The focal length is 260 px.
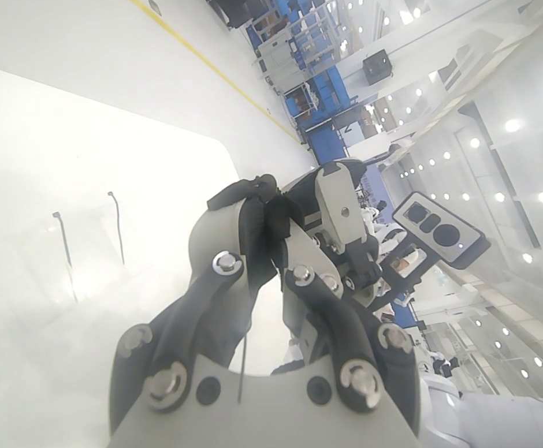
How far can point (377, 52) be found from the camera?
4885 millimetres

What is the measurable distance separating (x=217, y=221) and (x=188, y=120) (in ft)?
7.088

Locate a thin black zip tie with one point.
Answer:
(243,365)

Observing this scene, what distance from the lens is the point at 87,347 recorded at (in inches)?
10.91

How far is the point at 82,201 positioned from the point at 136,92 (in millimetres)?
1586

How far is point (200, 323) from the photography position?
7.7cm

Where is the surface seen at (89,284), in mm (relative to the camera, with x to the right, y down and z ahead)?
(-208, 68, 299)

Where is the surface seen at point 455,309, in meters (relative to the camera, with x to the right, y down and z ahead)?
(4.472, 2.044, 6.431)

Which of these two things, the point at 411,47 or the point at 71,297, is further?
the point at 411,47

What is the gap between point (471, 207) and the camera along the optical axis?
20.347ft

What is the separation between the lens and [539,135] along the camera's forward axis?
4.139 m

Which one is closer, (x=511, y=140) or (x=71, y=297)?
(x=71, y=297)

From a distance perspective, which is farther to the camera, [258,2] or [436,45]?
[436,45]

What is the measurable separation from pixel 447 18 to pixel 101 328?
615.9 cm

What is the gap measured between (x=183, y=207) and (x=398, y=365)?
1.573 ft

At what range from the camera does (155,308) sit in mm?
366

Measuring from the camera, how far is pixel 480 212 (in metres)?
6.042

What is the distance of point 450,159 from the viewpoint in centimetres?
631.1
